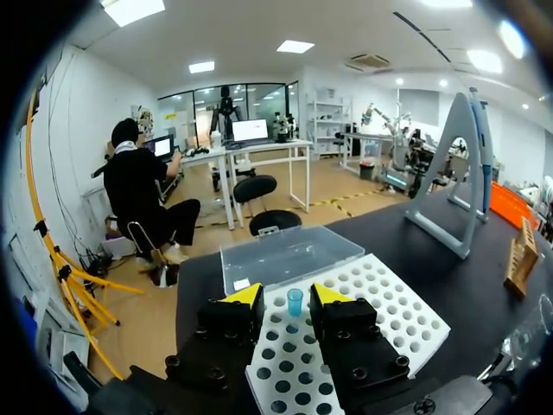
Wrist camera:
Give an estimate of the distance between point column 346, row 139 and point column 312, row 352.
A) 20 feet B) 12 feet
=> B) 12 feet
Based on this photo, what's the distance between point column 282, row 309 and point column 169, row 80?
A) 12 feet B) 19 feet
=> B) 19 feet
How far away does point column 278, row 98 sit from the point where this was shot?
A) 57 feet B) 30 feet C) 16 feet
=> C) 16 feet
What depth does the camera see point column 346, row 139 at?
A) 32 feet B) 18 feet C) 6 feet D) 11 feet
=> D) 11 feet
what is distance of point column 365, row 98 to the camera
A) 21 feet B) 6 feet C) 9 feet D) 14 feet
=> D) 14 feet
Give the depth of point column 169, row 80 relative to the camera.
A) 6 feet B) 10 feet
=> B) 10 feet
